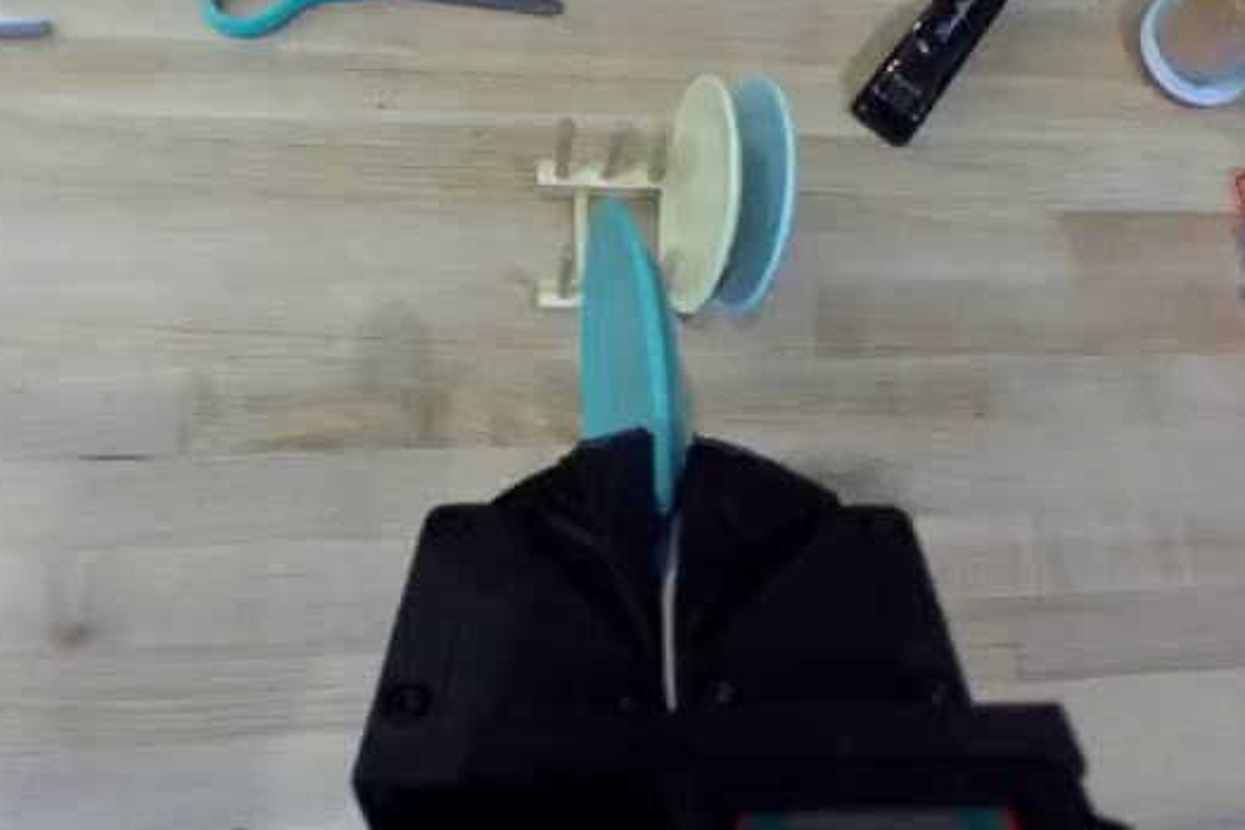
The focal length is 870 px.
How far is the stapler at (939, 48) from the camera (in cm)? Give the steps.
Actual span: about 3.6 cm
Edge pixels: (911, 26), (961, 66)
Span in the image = sqrt((961 - 911)^2 + (66 - 26)^2) = 64 px
Depth = focal length * actual span / span in the image = 870 * 3.6 / 64 = 48.9 cm
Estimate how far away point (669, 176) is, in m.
0.47
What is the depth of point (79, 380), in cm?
43.1
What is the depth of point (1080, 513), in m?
0.49
